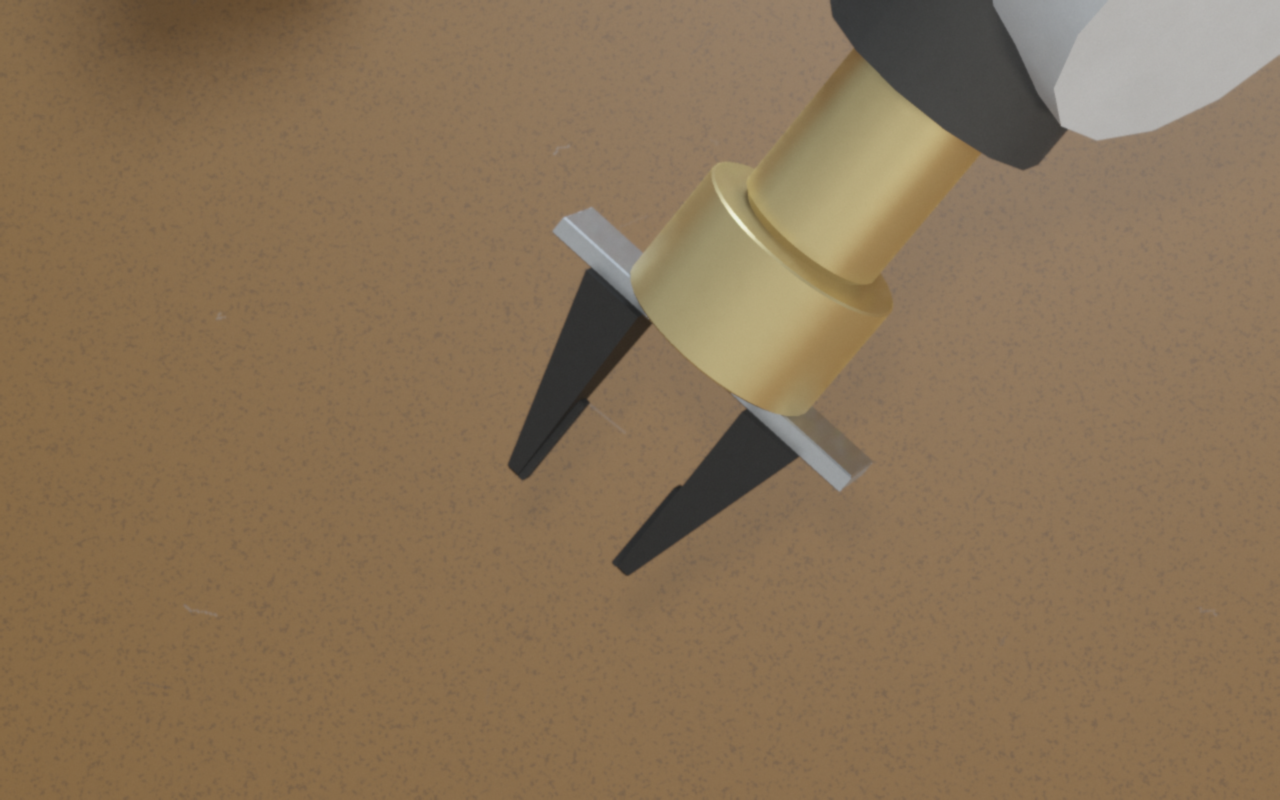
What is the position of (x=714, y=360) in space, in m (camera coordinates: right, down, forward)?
(0.020, -0.010, 0.912)

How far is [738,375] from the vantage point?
913 mm

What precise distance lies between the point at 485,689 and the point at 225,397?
0.468ft

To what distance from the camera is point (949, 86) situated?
874mm

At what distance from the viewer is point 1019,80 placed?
87.4cm

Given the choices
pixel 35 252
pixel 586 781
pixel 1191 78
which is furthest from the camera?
pixel 35 252

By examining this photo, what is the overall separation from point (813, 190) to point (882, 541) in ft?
0.88

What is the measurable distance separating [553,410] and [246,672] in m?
0.22

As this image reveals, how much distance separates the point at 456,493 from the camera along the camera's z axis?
3.801ft

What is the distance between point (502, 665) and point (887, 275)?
0.20m

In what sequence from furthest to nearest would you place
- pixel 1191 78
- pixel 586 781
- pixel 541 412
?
pixel 586 781
pixel 541 412
pixel 1191 78

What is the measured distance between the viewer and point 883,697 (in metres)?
1.12

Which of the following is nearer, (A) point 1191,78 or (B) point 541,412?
(A) point 1191,78

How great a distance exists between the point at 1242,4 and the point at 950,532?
0.32 meters

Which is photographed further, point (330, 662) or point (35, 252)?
point (35, 252)

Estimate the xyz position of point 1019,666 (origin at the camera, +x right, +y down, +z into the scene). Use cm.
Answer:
(12.4, 8.7, 112.5)

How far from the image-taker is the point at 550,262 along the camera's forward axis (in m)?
1.20

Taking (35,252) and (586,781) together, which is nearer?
(586,781)

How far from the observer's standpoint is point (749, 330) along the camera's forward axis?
90.8 centimetres

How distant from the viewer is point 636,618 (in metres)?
1.14

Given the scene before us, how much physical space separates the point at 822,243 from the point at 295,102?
0.38 meters

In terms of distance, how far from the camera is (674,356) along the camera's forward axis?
1.18 metres

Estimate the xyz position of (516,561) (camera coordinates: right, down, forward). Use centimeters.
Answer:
(-4.1, 5.4, 114.6)
